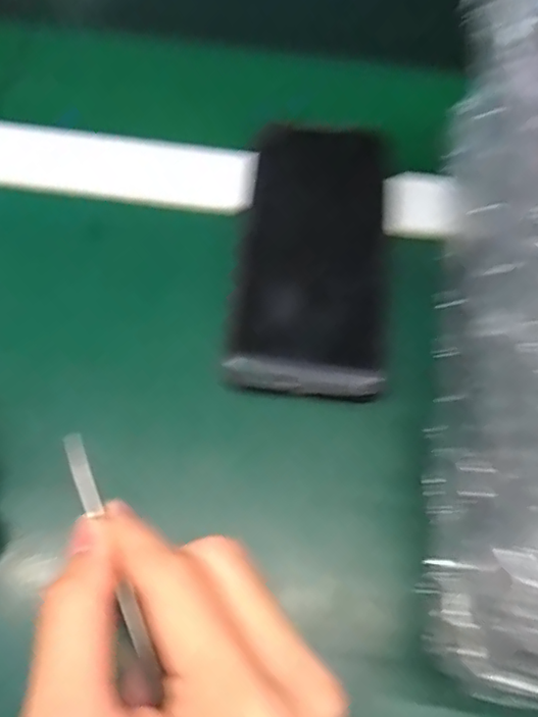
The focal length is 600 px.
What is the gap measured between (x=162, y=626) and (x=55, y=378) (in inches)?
6.21

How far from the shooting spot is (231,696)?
0.497 ft

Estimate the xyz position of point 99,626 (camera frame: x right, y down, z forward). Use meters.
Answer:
(-0.052, 0.082, 0.181)

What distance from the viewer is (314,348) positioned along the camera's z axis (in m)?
0.295

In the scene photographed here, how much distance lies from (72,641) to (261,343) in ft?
0.518

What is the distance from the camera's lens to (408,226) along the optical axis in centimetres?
32.7

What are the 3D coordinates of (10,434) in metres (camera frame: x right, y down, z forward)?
(-0.120, 0.036, 0.279)

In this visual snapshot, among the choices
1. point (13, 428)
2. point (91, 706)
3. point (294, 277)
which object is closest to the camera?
point (91, 706)

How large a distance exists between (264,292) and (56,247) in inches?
4.41

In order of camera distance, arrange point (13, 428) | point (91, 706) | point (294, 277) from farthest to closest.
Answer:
point (294, 277) → point (13, 428) → point (91, 706)

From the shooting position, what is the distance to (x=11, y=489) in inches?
10.46

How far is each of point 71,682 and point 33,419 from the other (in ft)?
0.467

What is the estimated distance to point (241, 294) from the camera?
30.2cm

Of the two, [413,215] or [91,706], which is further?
[413,215]

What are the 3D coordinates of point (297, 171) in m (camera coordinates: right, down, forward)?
(0.016, -0.103, 0.337)

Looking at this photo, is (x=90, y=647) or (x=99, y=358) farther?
(x=99, y=358)

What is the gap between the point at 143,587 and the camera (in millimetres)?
177

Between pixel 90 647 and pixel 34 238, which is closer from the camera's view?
pixel 90 647

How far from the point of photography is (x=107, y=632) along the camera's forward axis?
181 mm

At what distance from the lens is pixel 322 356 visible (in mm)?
294

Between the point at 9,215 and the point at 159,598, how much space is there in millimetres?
233

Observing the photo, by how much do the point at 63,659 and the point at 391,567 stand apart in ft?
0.462

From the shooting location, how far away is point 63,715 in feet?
0.540
